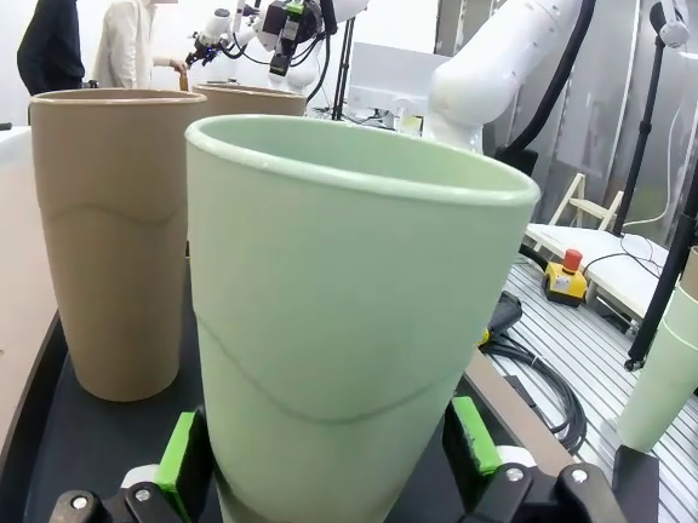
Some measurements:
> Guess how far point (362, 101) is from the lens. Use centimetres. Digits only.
225.0
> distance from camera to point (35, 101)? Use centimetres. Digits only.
14.0
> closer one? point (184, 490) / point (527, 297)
point (184, 490)
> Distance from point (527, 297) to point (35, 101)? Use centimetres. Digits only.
82.9
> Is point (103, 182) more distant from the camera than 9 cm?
yes
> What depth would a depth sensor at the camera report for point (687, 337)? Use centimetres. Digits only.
36.7
